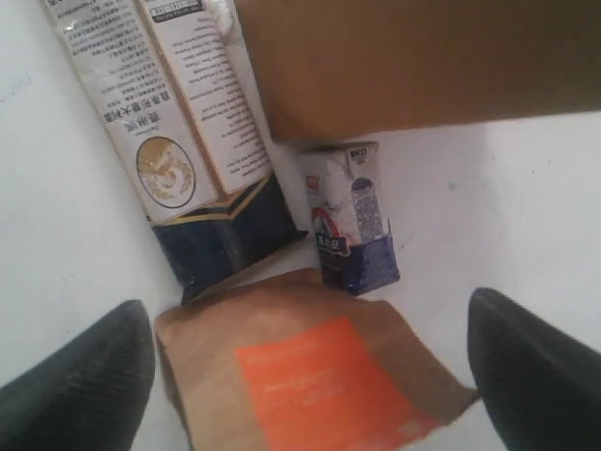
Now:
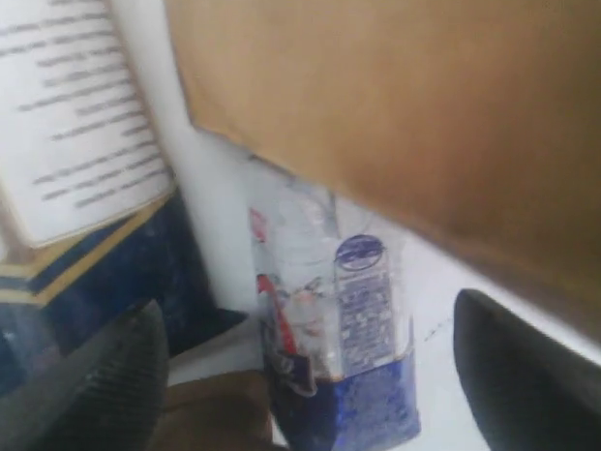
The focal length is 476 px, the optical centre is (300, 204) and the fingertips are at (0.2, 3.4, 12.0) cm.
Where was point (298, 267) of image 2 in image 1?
[336, 195]
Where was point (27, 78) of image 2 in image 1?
[224, 123]
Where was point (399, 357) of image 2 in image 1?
[385, 235]
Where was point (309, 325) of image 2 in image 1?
[343, 221]
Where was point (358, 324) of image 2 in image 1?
[365, 219]
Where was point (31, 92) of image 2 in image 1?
[226, 129]
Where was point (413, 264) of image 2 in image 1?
[387, 195]
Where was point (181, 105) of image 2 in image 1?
[268, 133]
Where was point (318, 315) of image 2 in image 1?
[347, 215]
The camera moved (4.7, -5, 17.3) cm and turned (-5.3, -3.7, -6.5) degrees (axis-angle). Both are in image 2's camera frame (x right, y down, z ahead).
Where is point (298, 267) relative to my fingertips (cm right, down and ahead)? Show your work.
In image 1: (336, 195)
Lens distortion: small
Corrected for the turn = (336, 195) rotated by (5.3, 3.7, 6.5) degrees = (371, 157)
Parallax in y = 157 - 267 = -110 px
Pixels from centre = 157 - 204 = -47 px
Depth = (focal length * move down - pixels from centre * move ahead) / parallax = (476 * (-5) - (-47) * 17.3) / (-110) = (-2380 - (-813.1)) / (-110) = -1566.9 / (-110) = 14.2 cm
Right of the camera = (x - centre x) * depth / focal length = (298 - 300) * 14.2 / 476 = -0.1 cm
Down from the camera = (y - centre y) * depth / focal length = (267 - 204) * 14.2 / 476 = 1.9 cm
Offset = (right, down, depth) - fingertips = (-0.1, 1.9, 14.2) - (0.2, 3.4, 12.0) = (-0.3, -1.5, 2.2) cm
Between the fingers? no
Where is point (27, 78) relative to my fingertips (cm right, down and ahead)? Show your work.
In image 1: (224, 123)
Lens distortion: small
Corrected for the turn = (224, 123) rotated by (5.3, 3.7, 6.5) degrees = (266, 71)
Parallax in x = 266 - 27 = 239 px
Pixels from centre = 266 - 300 = -34 px
Depth = (focal length * move right - pixels from centre * move ahead) / parallax = (476 * 4.7 - (-34) * 17.3) / 239 = (2237.2 - (-588.2)) / 239 = 2825.4 / 239 = 11.8 cm
Right of the camera = (x - centre x) * depth / focal length = (27 - 300) * 11.8 / 476 = -6.8 cm
Down from the camera = (y - centre y) * depth / focal length = (78 - 204) * 11.8 / 476 = -3.1 cm
Offset = (right, down, depth) - fingertips = (-6.8, -3.1, 11.8) - (0.2, 3.4, 12.0) = (-7.0, -6.5, -0.2) cm
Between the fingers? no
